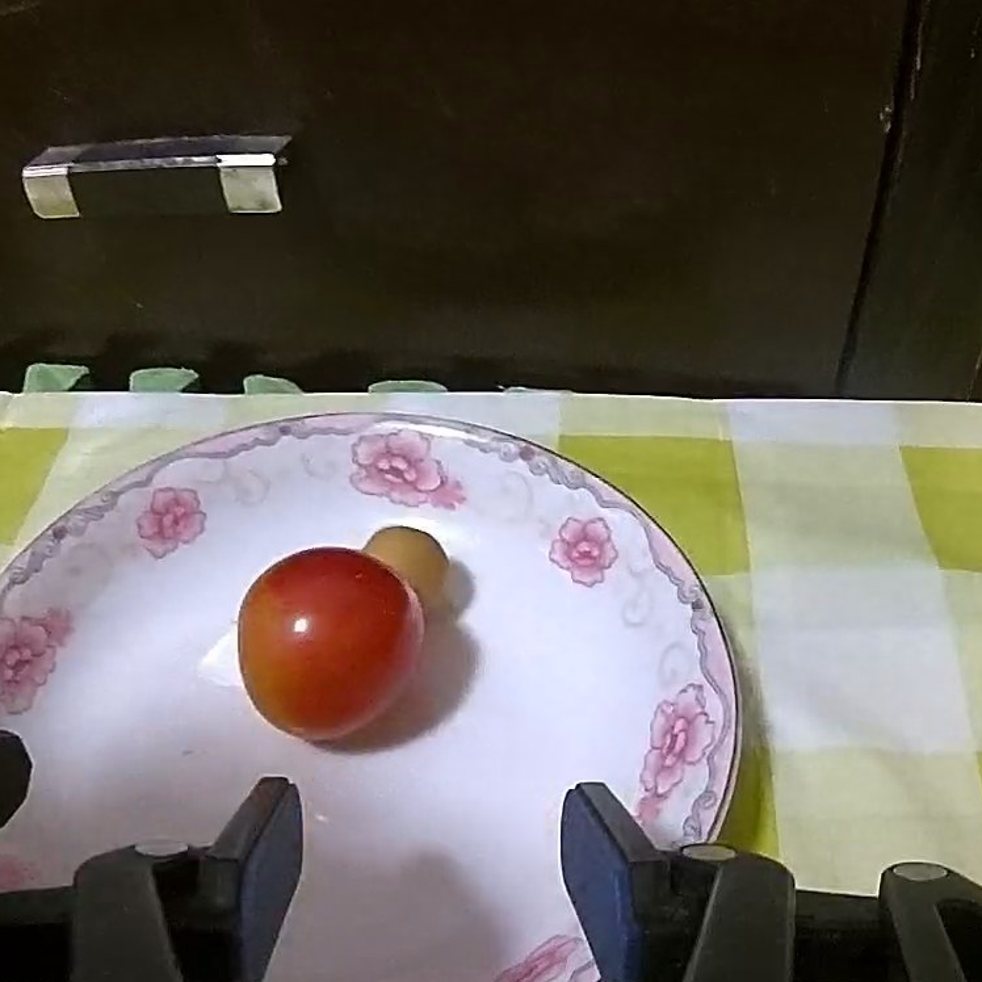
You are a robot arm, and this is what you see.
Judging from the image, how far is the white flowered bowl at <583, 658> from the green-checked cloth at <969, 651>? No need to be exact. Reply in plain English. Looks like 107 mm.
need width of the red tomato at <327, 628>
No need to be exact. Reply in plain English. 43 mm, roughly.
